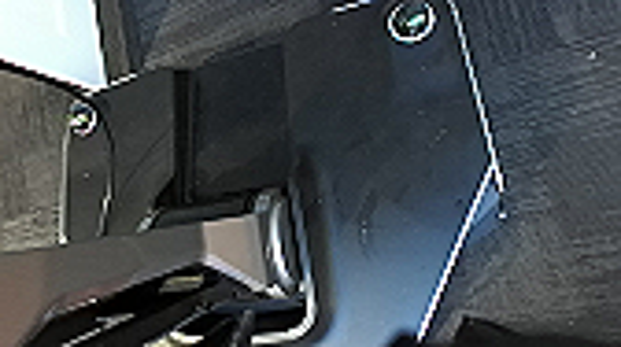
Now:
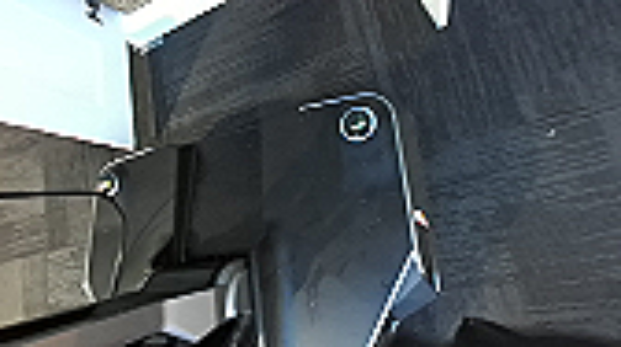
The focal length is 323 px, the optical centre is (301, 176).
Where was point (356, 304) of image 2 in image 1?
[422, 231]
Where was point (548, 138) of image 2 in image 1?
[589, 61]
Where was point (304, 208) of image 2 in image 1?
[347, 126]
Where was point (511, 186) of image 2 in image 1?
[548, 115]
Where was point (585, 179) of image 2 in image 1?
out of view
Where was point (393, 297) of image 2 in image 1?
[471, 217]
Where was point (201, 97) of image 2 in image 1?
[184, 33]
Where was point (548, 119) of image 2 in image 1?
[588, 42]
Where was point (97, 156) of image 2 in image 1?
[59, 106]
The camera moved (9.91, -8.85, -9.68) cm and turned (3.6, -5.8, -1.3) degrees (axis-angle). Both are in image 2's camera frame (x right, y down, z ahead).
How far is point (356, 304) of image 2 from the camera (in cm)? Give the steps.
Match in image 1: (422, 231)
Lens distortion: small
With the camera's turn undone = (422, 231) rotated by (-3.6, 5.8, 1.3) degrees = (461, 258)
Disparity in x = 461 − 356 = 105 px
Pixels from centre = 461 − 301 = 160 px
Depth = (focal length × move right − pixels from centre × move ahead) ÷ disparity = (323 × 9.91 − 160 × (-9.68)) ÷ 105 = (3200.93 − (-1548.8)) ÷ 105 = 4749.73 ÷ 105 = 45.2 cm
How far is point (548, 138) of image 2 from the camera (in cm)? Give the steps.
Match in image 1: (589, 61)
Lens distortion: small
With the camera's turn undone = (589, 61) rotated by (-3.6, 5.8, 1.3) degrees = (649, 80)
Disparity in x = 649 − 548 = 101 px
Pixels from centre = 649 − 301 = 348 px
Depth = (focal length × move right − pixels from centre × move ahead) ÷ disparity = (323 × 9.91 − 348 × (-9.68)) ÷ 101 = (3200.93 − (-3368.64)) ÷ 101 = 6569.57 ÷ 101 = 65.0 cm
